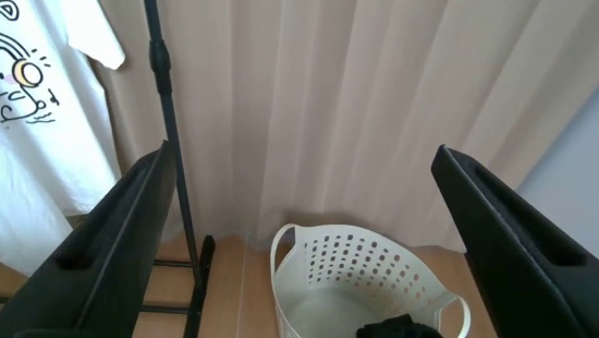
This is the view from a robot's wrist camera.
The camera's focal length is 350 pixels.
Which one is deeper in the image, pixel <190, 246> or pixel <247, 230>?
Pixel <247, 230> is more distant.
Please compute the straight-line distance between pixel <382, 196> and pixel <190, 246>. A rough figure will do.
About 63cm, straight-line.
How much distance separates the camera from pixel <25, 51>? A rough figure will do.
Roughly 62cm from the viewpoint.
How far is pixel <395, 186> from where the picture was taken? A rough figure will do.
It's roughly 115cm from the lens.
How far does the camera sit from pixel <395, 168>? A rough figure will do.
109cm.
